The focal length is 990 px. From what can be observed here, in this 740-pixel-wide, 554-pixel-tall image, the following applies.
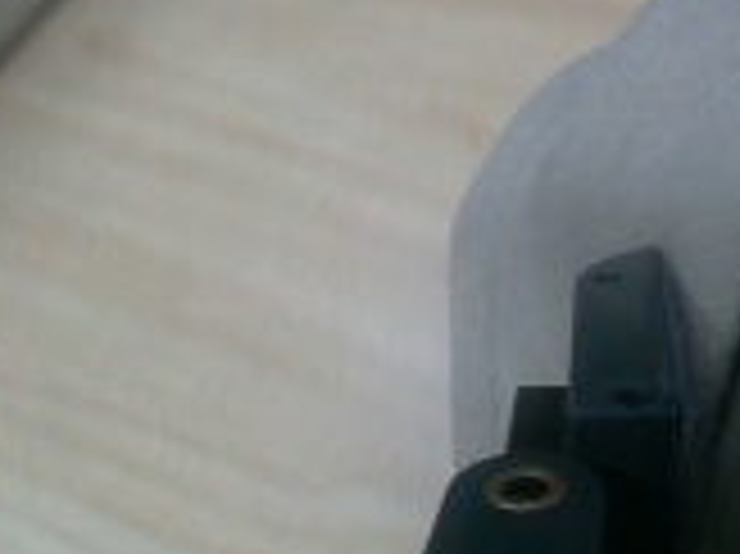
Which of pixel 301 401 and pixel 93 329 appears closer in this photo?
pixel 301 401

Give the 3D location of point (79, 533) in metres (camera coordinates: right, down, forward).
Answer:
(-0.056, 0.051, 0.213)

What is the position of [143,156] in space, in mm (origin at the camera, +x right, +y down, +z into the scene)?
(-56, -31, 274)

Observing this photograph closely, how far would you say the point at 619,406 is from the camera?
0.247 ft

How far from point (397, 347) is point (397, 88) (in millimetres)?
78

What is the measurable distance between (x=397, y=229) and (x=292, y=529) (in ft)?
0.235

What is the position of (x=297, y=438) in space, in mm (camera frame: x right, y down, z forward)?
(-14, 33, 208)

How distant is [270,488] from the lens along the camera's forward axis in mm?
203

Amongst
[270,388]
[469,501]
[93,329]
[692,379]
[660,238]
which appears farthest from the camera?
[93,329]

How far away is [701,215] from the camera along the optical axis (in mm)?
118

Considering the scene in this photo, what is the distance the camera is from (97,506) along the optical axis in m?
0.216

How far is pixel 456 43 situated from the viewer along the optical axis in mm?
261

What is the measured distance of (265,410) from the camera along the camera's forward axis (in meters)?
0.215

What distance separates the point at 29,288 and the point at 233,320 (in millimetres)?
56

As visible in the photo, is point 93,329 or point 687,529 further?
point 93,329

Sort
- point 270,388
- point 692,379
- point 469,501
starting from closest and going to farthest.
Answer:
point 469,501, point 692,379, point 270,388

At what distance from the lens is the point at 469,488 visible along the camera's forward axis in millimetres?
72

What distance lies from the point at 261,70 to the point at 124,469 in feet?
0.377

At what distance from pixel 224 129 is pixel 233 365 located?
0.240 ft

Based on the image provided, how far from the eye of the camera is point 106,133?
0.931 feet

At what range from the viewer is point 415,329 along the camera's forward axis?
0.213m

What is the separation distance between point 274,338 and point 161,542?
4.7 centimetres

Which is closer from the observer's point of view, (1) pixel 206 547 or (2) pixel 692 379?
(2) pixel 692 379
